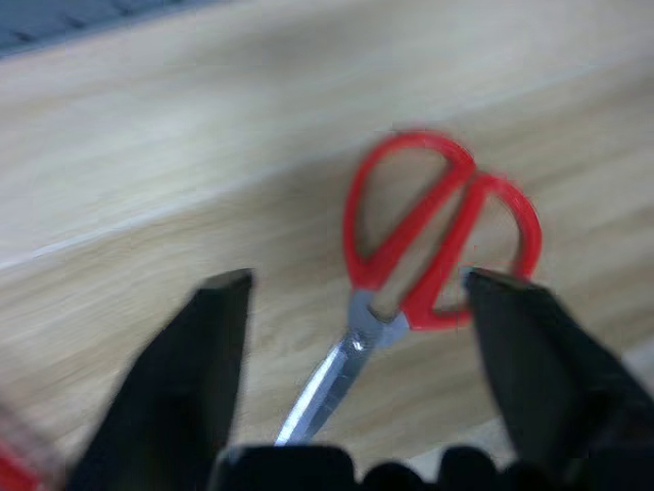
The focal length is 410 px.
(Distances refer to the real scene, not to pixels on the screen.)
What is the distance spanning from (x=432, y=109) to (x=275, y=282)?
11.3 centimetres

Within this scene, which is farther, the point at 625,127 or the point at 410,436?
the point at 625,127

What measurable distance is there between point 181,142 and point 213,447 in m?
0.149

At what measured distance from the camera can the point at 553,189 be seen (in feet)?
0.637

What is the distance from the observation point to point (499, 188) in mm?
189

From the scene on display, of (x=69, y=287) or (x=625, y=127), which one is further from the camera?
(x=625, y=127)

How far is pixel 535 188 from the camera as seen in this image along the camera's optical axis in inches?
7.63

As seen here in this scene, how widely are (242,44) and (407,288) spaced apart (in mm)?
142

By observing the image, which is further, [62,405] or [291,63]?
[291,63]

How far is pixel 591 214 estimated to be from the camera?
194 millimetres

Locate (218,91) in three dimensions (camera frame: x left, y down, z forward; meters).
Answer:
(0.051, -0.075, 0.192)

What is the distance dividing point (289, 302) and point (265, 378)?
0.034 metres

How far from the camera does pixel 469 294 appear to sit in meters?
0.110

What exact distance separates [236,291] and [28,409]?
141 millimetres

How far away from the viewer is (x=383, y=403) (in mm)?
175

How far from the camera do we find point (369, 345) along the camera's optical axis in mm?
177

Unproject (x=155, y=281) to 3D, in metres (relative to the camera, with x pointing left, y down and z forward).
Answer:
(0.074, 0.014, 0.176)

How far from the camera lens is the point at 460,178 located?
18.9cm

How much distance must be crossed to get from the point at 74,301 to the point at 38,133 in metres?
0.080

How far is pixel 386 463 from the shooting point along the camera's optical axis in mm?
60

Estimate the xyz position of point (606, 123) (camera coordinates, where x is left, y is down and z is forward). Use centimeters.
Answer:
(-14.3, -6.4, 20.3)
